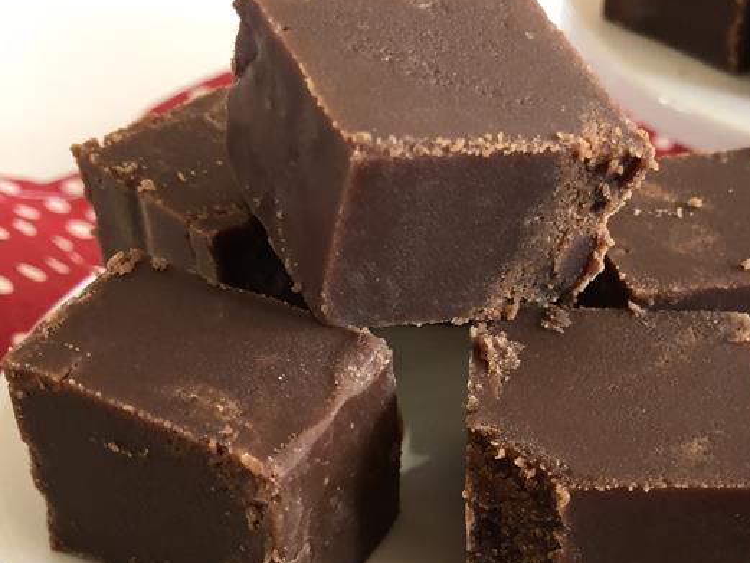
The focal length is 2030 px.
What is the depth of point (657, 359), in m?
0.216
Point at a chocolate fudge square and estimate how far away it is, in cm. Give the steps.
Pixel: (421, 143)
Edges: (239, 39), (605, 246)
Span in pixels = √((605 - 239)² + (246 - 39)²) = 420 px
Actual span ≈ 4.4 cm
Distance from the camera = focal length × actual span / span in pixels = 2030 × 4.4 / 420 = 21.3 cm
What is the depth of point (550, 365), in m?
0.215
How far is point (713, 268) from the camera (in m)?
0.225
